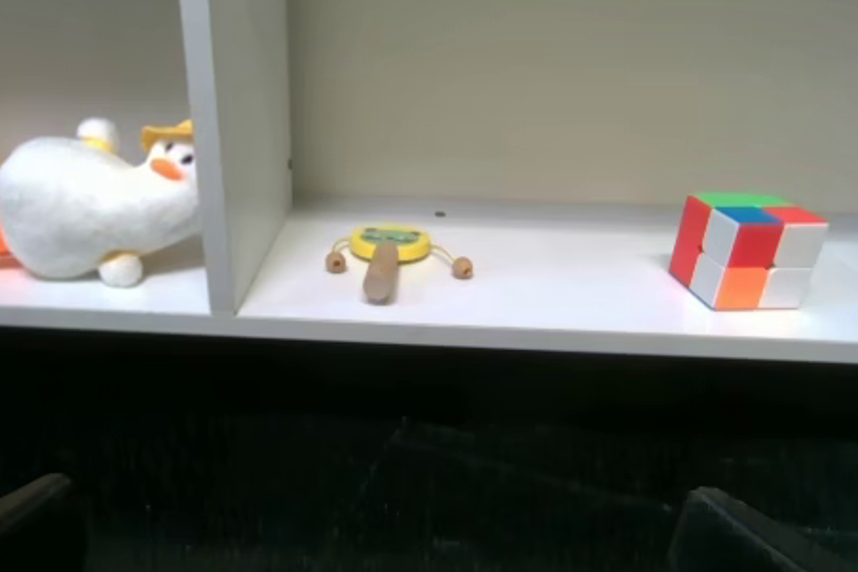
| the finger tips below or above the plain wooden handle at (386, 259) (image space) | Below |
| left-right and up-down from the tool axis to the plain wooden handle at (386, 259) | Left 2 mm and down 75 mm |
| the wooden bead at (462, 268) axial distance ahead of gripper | 253 mm |
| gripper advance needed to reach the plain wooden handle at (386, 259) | 253 mm |
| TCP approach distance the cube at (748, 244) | 222 mm |
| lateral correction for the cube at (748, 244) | Right |
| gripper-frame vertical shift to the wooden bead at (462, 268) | Down 81 mm |
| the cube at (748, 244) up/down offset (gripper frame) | Down 51 mm |
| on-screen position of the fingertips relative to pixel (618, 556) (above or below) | Above |
